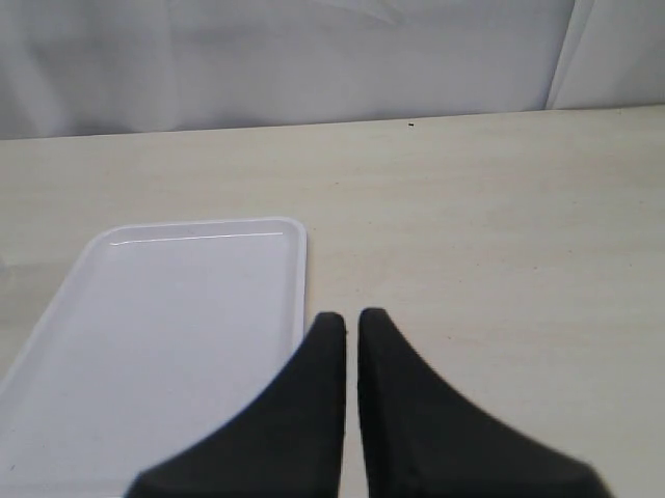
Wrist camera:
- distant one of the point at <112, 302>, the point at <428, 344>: point at <112, 302>
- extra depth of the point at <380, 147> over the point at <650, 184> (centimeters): 9.9
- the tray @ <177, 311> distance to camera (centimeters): 40.7
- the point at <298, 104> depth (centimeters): 67.2
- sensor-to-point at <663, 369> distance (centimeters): 33.8
